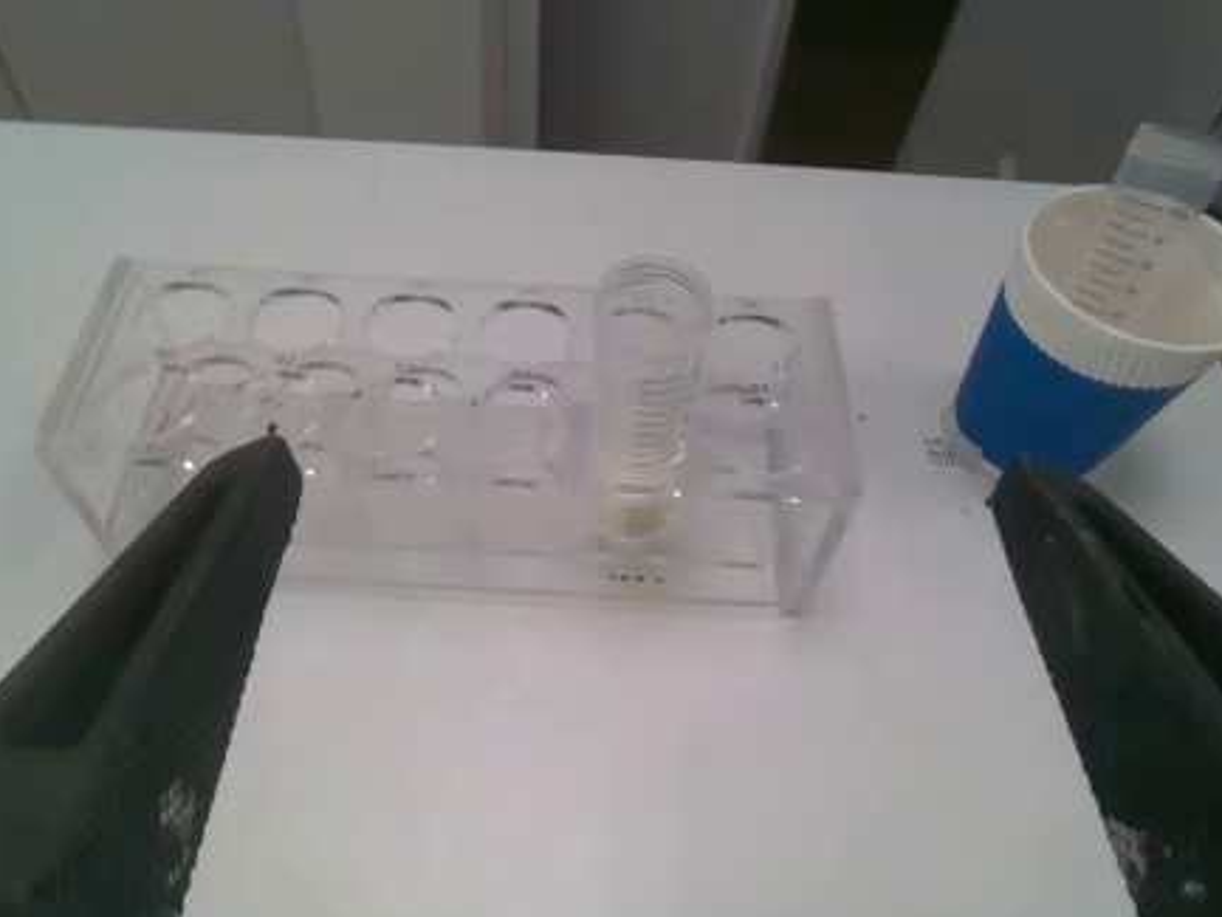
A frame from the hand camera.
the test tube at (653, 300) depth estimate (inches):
9.4
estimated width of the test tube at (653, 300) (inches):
1.1
